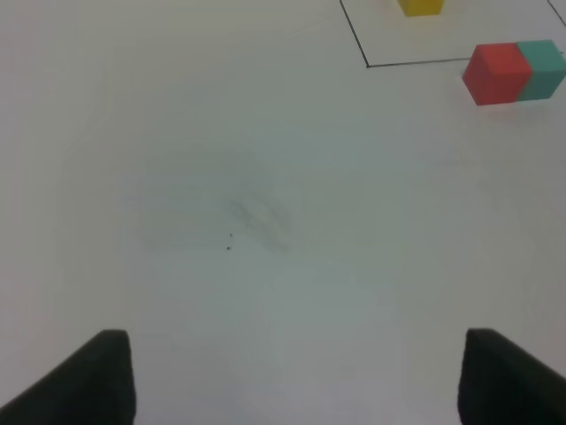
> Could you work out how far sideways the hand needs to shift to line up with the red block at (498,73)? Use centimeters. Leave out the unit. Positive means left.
-18.4
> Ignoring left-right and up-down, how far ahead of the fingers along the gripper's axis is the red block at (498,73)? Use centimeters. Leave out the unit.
38.5
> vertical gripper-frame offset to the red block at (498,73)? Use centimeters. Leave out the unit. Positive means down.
-0.5
